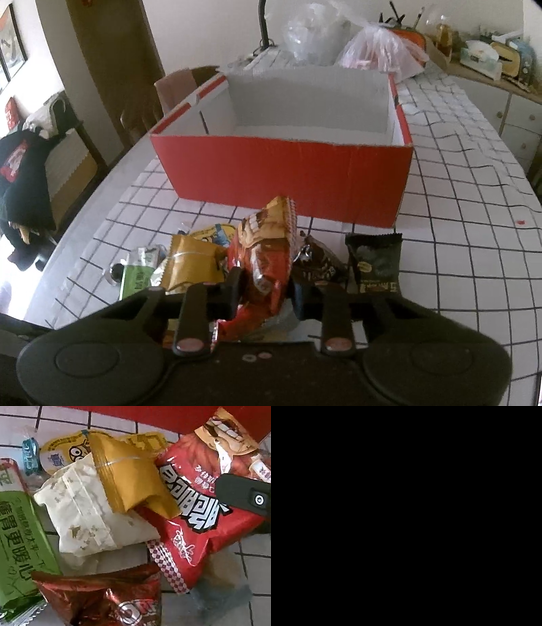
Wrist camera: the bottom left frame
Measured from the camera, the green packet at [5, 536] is 17.1 centimetres away.
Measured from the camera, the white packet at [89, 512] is 17.6 centimetres away.
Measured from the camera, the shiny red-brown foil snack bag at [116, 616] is 12.5 centimetres away.
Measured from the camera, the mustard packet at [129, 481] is 17.5 centimetres away.
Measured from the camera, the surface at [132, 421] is 29.2 centimetres away.
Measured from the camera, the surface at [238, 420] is 28.2 centimetres away.
